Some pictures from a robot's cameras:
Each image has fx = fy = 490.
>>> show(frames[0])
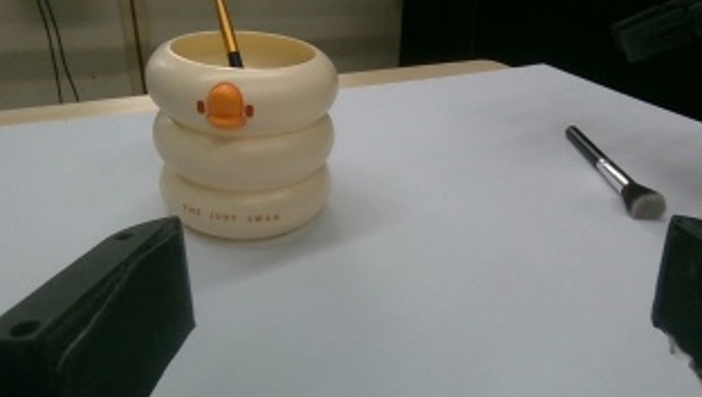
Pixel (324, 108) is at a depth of 26.6 cm.
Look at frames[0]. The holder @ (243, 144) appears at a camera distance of 25.0 cm.
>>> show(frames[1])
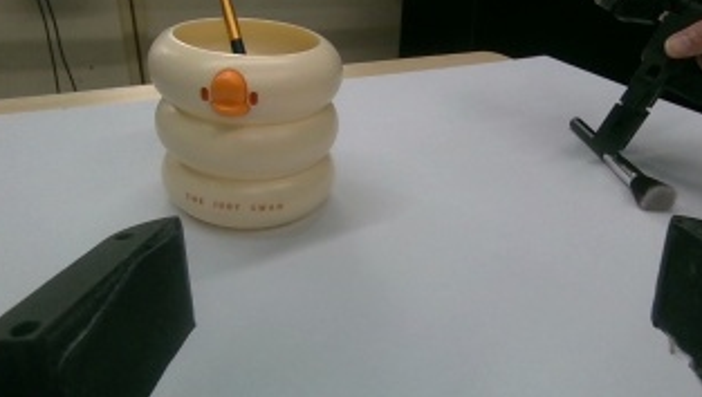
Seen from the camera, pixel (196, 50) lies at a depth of 23.4 cm.
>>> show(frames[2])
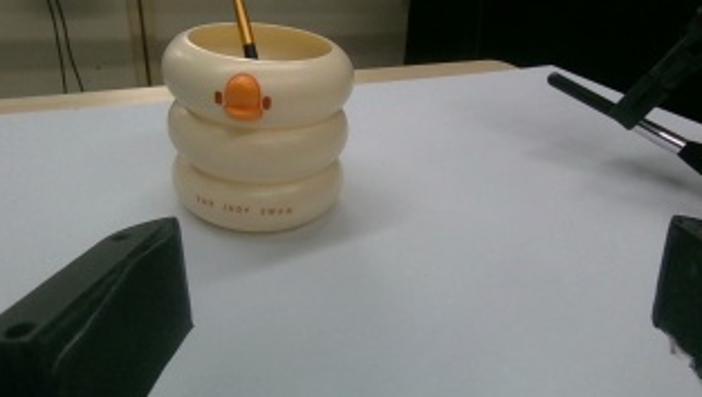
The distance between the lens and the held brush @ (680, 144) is 36.8 cm.
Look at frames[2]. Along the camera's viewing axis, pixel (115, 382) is 6.6 cm out.
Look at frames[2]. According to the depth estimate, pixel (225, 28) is 29.2 cm from the camera.
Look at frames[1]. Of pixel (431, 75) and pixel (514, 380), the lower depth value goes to pixel (514, 380).
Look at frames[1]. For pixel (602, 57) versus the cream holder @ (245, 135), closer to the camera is the cream holder @ (245, 135).
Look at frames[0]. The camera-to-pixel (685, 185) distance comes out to 39.2 cm.
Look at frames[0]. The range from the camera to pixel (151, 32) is 142.3 cm.
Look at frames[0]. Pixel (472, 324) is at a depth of 24.0 cm.
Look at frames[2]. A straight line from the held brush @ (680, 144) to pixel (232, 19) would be 142.8 cm long.
